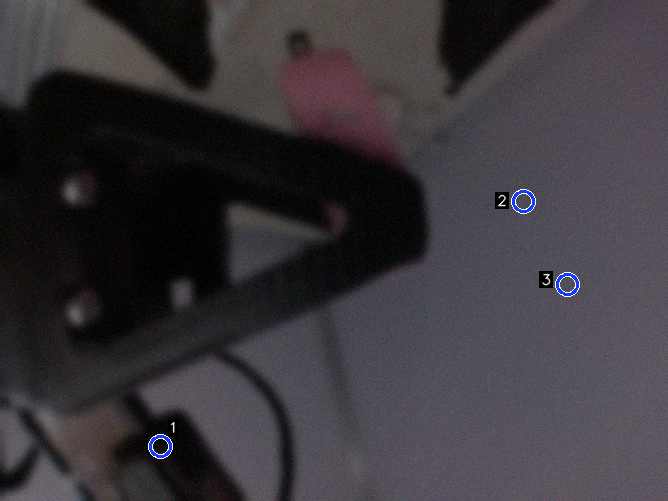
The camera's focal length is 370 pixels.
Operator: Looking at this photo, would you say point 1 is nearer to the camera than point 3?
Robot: Yes
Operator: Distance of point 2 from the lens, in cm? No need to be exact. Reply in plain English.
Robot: The camera is separated from point 2 by 60 cm.
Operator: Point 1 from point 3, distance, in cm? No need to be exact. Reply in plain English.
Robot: distance from point 1 to point 3 is roughly 62 cm
